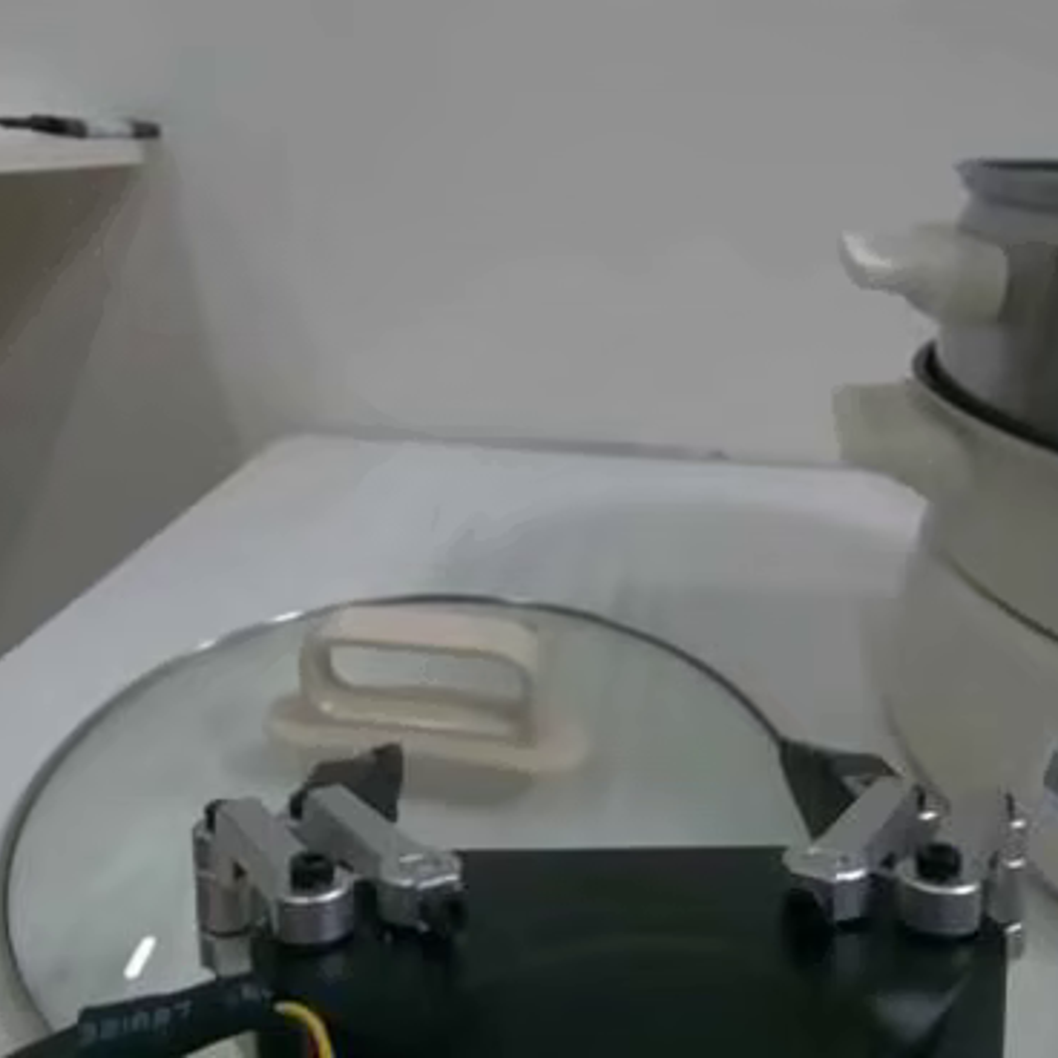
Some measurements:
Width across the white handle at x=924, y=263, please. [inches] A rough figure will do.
roughly 2 in
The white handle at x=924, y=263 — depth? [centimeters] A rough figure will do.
roughly 29 cm
